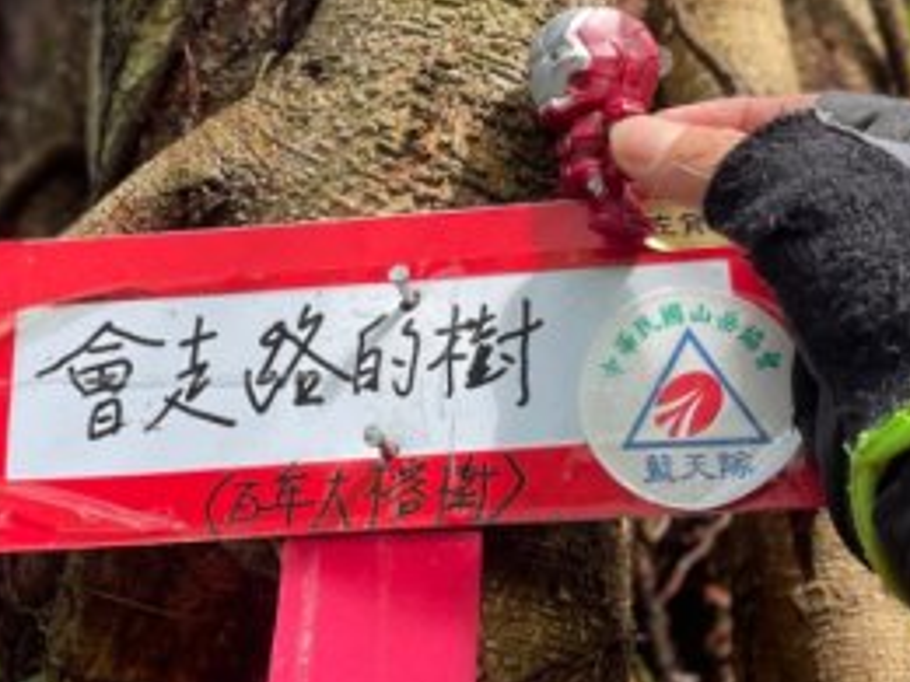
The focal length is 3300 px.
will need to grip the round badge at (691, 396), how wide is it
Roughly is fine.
6 cm
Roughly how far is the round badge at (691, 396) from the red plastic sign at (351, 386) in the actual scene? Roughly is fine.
9 cm
